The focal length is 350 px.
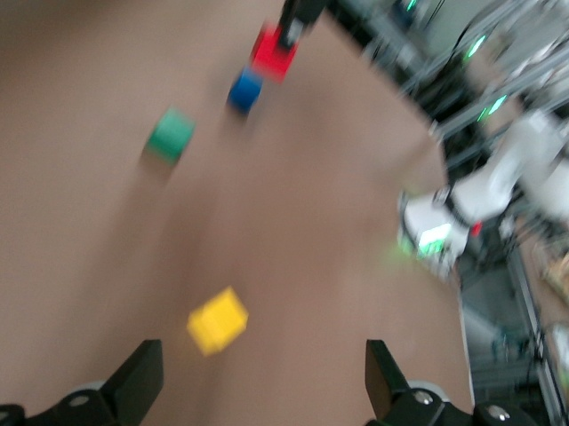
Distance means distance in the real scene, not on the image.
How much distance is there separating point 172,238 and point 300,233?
0.26 metres

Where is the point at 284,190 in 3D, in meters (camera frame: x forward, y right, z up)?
(0.700, -0.007, 0.054)

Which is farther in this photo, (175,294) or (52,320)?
(175,294)

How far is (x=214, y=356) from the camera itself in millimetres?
466

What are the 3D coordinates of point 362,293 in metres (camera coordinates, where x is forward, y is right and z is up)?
(0.713, 0.155, -0.158)

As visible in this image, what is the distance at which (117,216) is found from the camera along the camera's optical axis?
18.28 inches

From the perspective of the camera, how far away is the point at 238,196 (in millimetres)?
617

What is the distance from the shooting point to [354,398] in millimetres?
584

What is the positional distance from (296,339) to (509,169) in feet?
2.05

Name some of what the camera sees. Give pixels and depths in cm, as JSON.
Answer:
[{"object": "red block", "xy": [272, 51], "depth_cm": 55.5}, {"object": "blue cube", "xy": [245, 90], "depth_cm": 68.5}]

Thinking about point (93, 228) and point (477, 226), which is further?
point (477, 226)

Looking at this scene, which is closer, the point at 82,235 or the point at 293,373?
the point at 82,235

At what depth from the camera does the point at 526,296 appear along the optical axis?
113.5 centimetres

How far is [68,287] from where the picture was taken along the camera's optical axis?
39.4 centimetres

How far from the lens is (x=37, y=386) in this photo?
34.1 cm

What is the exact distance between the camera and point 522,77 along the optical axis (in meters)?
1.28

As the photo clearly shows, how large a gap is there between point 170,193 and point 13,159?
0.636ft

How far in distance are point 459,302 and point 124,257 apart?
34.66 inches
